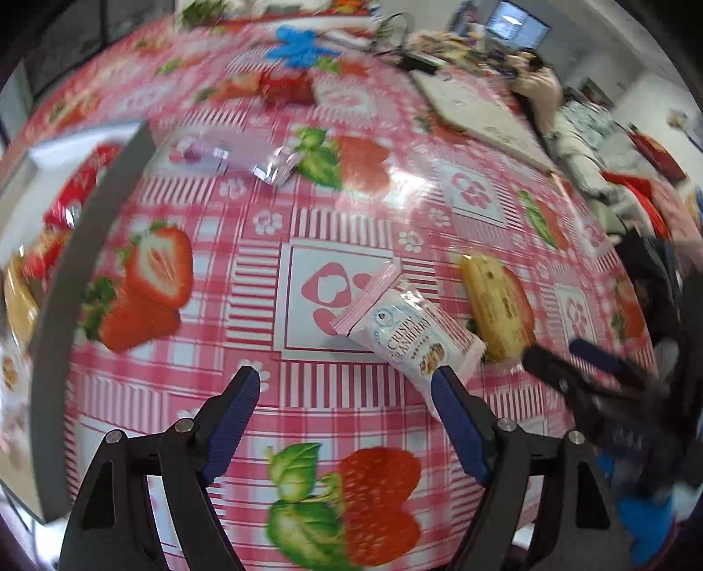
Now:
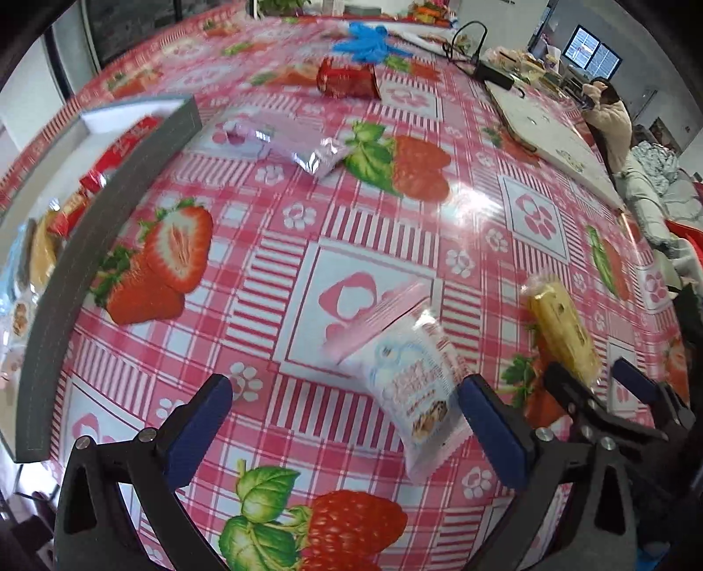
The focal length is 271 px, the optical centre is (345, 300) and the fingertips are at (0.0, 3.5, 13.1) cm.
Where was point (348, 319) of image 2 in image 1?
[329, 303]
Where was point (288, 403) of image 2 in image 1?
[296, 384]
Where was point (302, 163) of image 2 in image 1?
[262, 174]
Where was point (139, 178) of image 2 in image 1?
[108, 207]
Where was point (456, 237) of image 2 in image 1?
[404, 220]
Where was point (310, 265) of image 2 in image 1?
[287, 264]
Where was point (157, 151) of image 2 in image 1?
[121, 178]
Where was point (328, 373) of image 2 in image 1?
[323, 351]
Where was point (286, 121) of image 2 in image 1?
[236, 135]
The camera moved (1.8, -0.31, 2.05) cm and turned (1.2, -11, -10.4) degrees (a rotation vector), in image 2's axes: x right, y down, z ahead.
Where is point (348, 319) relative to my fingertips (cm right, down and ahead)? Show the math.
Match in image 1: (329, 303)
Lens distortion: small
Corrected for the turn = (329, 303) rotated by (-1.2, 11, 10.4) degrees = (380, 310)
Disparity in x = 380 - 348 = 32 px
Pixels from centre = 380 - 345 = 35 px
Depth = (focal length · move right - pixels from centre · move ahead) / disparity = (271 · 1.8 - 35 · 2.05) / 32 = (487.8 - 71.75) / 32 = 416.05 / 32 = 13.0 cm
Right of the camera = (x - centre x) · depth / focal length = (348 - 345) · 13.0 / 271 = 0.1 cm
Down from the camera = (y - centre y) · depth / focal length = (319 - 300) · 13.0 / 271 = 0.9 cm
From the fingertips = (right, down, depth) - fingertips = (0.1, 0.9, 13.0) - (0.0, 3.5, 13.1) = (0.1, -2.6, -0.1) cm
Between the fingers? no
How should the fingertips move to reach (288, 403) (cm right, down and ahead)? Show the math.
Match in image 1: (296, 384)
Lens distortion: small
Corrected for the turn = (296, 384) rotated by (-1.2, 11, 10.4) degrees = (334, 383)
Disparity in x = 334 - 288 = 46 px
Pixels from centre = 334 - 345 = -11 px
Depth = (focal length · move right - pixels from centre · move ahead) / disparity = (271 · 1.8 - (-11) · 2.05) / 46 = (487.8 - (-22.55)) / 46 = 510.35 / 46 = 11.1 cm
Right of the camera ≈ -2.5 cm
Down from the camera ≈ 4.5 cm
From the fingertips = (right, down, depth) - fingertips = (-2.5, 4.5, 11.1) - (0.0, 3.5, 13.1) = (-2.5, 1.0, -2.0) cm
Between the fingers? maybe
